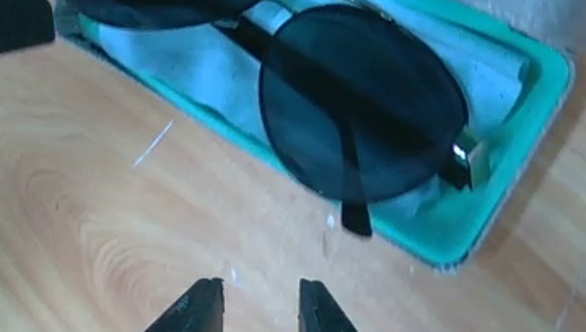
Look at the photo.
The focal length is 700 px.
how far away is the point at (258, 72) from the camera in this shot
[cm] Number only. 21.3
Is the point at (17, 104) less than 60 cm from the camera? yes
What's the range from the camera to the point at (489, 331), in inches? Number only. 7.9
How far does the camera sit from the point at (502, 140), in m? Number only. 0.186
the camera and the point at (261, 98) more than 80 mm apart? yes
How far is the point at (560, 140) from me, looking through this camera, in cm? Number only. 19.1
